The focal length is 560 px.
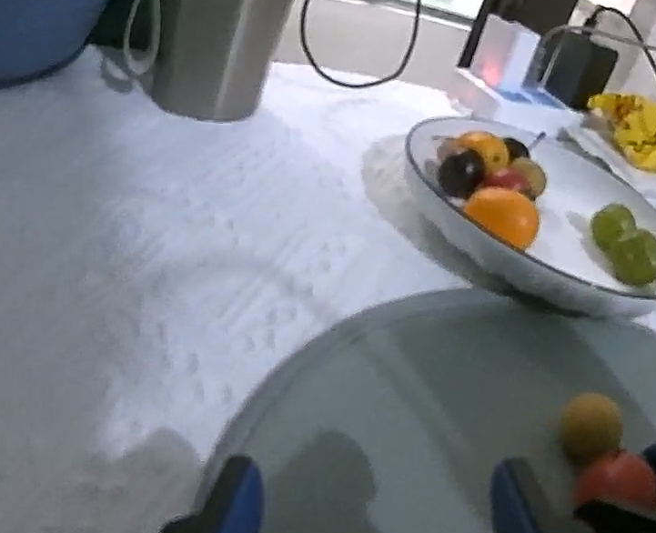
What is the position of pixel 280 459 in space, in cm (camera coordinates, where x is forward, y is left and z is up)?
(15.9, 1.5, -5.7)

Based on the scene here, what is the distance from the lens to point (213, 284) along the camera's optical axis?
21.3 centimetres

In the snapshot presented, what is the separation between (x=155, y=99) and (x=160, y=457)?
242 millimetres

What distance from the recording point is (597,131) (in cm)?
44.2

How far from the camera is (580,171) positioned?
0.35m

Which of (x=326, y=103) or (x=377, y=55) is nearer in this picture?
(x=326, y=103)

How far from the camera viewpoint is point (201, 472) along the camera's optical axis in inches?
5.91

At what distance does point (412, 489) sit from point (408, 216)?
0.534ft

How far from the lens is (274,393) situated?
0.584 feet

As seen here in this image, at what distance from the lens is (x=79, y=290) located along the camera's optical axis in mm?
191

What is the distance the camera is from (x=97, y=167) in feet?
0.84

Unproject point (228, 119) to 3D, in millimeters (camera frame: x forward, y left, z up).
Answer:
(326, 60, 89)

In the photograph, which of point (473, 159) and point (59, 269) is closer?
point (59, 269)

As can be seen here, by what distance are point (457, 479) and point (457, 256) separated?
13.0 centimetres

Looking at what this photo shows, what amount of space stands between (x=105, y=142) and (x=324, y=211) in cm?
12.3

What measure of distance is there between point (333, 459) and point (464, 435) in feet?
0.16

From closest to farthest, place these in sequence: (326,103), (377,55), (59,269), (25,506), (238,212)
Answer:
(25,506), (59,269), (238,212), (326,103), (377,55)

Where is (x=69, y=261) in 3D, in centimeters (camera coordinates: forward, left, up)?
(20.1, 10.1, 0.4)

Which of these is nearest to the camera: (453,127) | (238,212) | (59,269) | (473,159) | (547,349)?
(59,269)

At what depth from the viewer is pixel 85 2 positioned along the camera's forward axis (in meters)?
0.28

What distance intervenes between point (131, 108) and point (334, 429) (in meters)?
0.24

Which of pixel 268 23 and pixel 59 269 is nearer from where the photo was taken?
pixel 59 269

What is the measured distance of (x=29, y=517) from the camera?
123 mm
